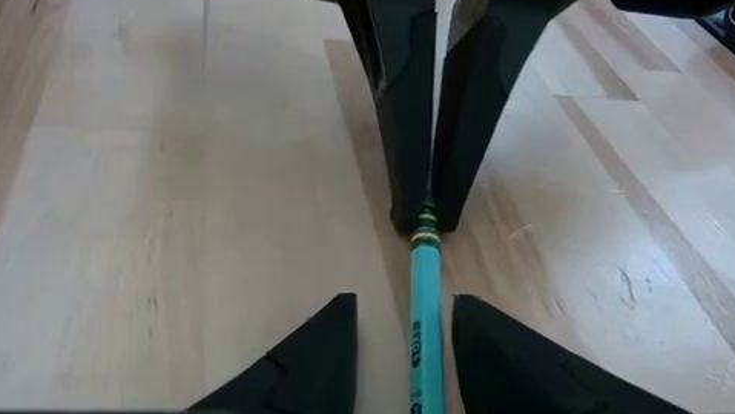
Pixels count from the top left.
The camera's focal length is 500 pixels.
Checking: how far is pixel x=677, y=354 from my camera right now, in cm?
10.1

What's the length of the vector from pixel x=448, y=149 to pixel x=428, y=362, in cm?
5.0

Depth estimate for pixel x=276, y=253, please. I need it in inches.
4.5

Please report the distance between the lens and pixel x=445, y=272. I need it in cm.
11.5

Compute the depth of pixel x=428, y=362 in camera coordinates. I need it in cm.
9.5

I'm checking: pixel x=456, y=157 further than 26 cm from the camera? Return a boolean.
false

